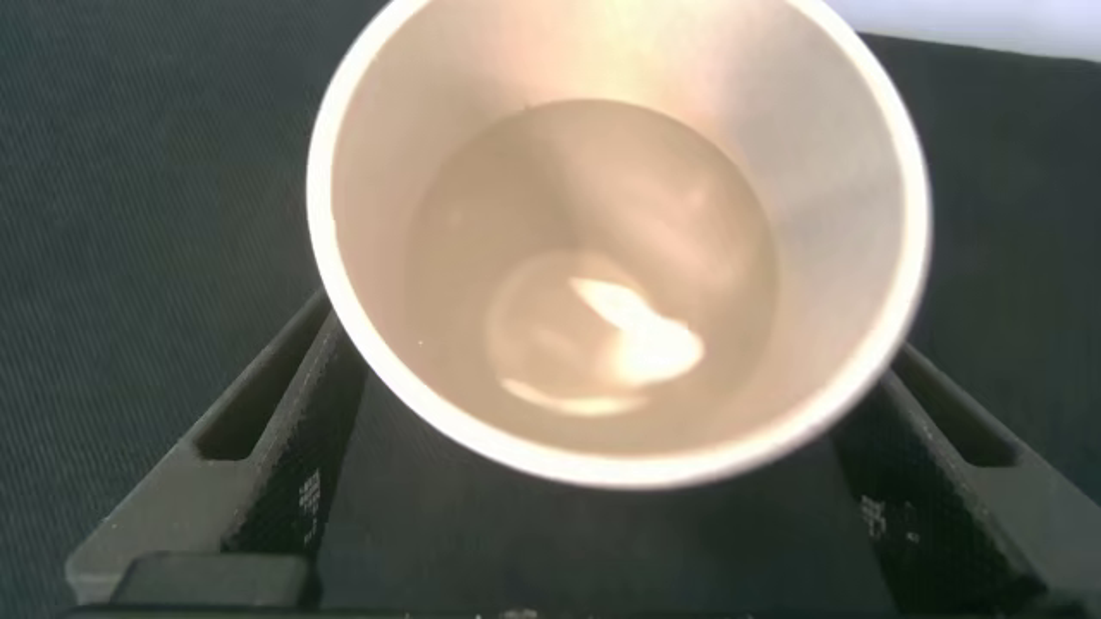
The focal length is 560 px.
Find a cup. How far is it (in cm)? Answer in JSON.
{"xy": [616, 195], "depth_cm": 12.6}
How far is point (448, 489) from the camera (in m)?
0.15
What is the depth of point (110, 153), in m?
0.18
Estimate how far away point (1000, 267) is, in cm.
18.2
